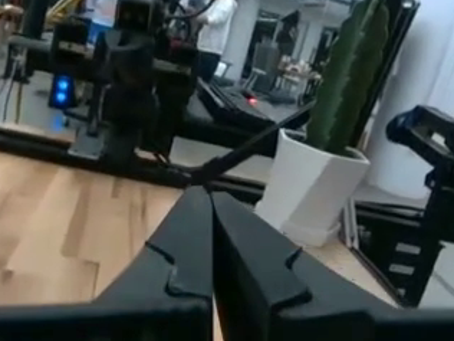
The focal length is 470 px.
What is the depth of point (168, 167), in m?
0.894
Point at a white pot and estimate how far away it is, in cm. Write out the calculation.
Location: (316, 177)
Edges: (269, 178), (345, 202)
Size in the image = sqrt((345 - 269)**2 + (202 - 178)**2) = 80 px
Real size ~ 12.8 cm
Distance from the camera = focal length * real size / size in the image = 470 * 12.8 / 80 = 75.2 cm
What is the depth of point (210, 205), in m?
0.094
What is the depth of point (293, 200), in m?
0.769
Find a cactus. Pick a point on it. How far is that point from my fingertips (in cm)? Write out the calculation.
Where the fingertips would meet: pixel (215, 211), depth ~ 11.0 cm
Cactus: pixel (358, 51), depth ~ 67.5 cm
Forward = object depth - fingertip depth = 67.5 - 11.0 = 56.5 cm
Right of the fingertips ~ 26.1 cm
Down from the fingertips ~ -13.3 cm
Straight-line distance = sqrt(forward**2 + right**2 + down**2) = sqrt(56.5**2 + 26.1**2 + (-13.3)**2) = 63.6 cm
